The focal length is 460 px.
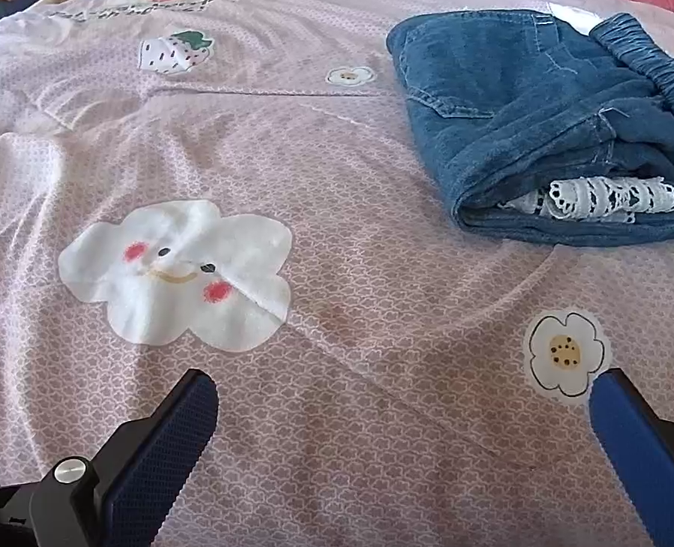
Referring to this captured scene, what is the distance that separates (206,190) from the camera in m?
0.20

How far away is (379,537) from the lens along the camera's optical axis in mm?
124

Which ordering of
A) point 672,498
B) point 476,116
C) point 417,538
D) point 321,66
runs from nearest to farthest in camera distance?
point 672,498 → point 417,538 → point 476,116 → point 321,66

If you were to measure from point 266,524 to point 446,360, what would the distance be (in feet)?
0.26

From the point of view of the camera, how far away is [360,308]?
6.28 inches

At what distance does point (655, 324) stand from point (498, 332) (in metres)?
0.07

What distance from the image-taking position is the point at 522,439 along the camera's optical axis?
0.440 ft

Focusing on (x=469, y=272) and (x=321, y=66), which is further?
(x=321, y=66)

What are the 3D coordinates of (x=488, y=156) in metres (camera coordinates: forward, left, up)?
(0.156, -0.054, 0.042)

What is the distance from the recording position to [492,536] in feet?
0.41

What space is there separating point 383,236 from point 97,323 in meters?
0.12

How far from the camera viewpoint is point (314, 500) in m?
0.13

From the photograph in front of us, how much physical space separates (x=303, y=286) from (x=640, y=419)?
0.12 meters

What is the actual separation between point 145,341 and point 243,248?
53mm

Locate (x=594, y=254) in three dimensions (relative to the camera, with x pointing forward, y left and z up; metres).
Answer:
(0.171, -0.106, 0.007)

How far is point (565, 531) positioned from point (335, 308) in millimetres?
111

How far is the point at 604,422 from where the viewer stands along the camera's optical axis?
0.309ft

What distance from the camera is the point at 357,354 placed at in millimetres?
150

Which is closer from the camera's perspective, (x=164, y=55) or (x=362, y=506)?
(x=362, y=506)

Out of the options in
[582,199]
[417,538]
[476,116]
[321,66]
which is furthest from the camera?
[321,66]

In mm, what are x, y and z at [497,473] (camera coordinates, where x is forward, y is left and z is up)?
(129, -48, -64)

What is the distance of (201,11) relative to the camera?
0.41 m

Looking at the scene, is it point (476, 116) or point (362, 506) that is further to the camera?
point (476, 116)
